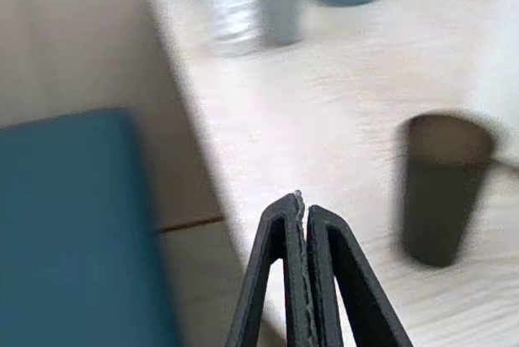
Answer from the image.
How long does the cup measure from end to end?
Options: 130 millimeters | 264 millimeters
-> 130 millimeters
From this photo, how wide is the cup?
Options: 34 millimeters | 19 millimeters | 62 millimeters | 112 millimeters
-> 62 millimeters
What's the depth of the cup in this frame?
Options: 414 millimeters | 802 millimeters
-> 414 millimeters
